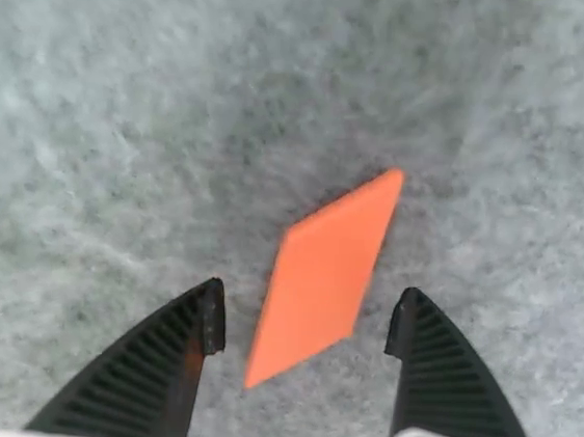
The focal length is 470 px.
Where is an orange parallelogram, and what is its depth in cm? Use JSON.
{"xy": [324, 273], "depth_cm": 13.0}
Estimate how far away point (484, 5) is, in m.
0.12
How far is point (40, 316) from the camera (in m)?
0.14
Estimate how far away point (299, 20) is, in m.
0.12
